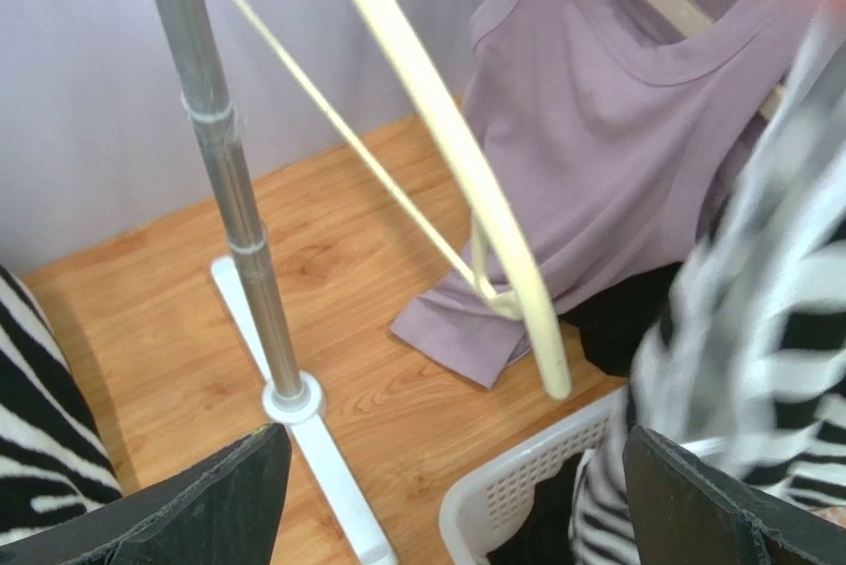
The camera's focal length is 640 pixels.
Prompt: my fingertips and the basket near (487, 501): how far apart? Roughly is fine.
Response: Right now, the basket near (487, 501) is 38 cm from the gripper tips.

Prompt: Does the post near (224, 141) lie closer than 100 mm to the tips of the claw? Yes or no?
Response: no

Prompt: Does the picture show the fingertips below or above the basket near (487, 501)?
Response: In the picture, the fingertips are above the basket near (487, 501).

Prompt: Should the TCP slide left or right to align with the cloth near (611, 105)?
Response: Relative to the gripper, the cloth near (611, 105) is on the right.

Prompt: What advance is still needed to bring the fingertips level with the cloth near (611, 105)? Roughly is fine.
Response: The along-axis distance from the fingertips to the cloth near (611, 105) works out to 35 cm.

